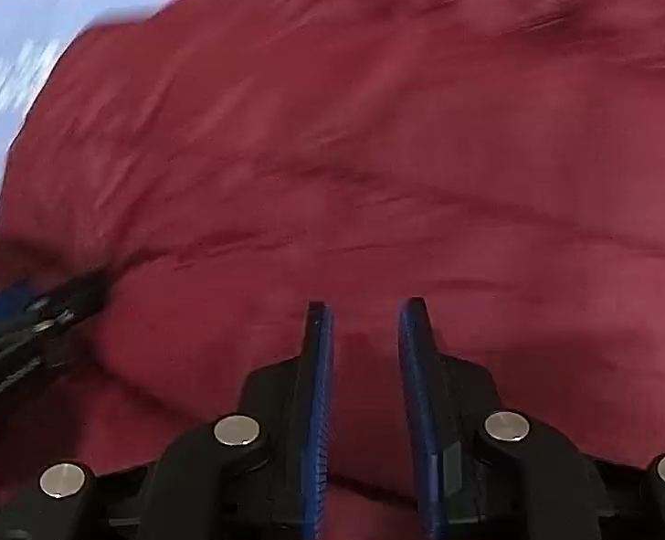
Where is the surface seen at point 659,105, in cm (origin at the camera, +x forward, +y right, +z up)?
(17.2, 11.8, 5.5)

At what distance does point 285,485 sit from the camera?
0.073 metres

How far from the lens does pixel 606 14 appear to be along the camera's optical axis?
0.206 m

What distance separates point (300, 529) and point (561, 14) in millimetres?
233

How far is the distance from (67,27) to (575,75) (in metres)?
0.374

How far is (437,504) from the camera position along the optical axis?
0.070 m

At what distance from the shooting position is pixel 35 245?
27.8 cm

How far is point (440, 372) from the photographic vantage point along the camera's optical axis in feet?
0.300

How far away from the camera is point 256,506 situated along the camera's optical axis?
0.070 m

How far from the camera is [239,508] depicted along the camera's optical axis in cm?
7.0

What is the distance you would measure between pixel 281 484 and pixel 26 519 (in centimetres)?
3.5

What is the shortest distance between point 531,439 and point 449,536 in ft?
0.058

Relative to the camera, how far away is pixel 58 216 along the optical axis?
27.6 centimetres

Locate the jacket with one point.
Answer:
(537, 189)

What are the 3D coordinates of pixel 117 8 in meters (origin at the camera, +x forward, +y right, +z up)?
(0.371, -0.166, 0.190)
